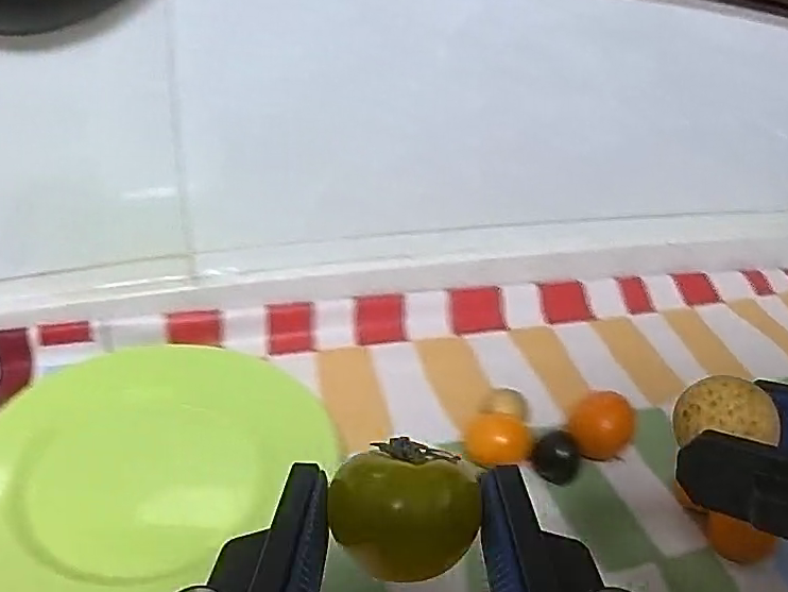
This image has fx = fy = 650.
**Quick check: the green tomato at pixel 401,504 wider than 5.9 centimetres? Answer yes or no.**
no

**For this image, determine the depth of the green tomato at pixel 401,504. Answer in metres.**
Somewhere near 0.115 metres.

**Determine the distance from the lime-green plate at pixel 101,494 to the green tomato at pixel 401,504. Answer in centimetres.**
About 26.5 centimetres apart.

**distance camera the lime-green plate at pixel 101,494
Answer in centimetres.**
It's 31.6 centimetres away.

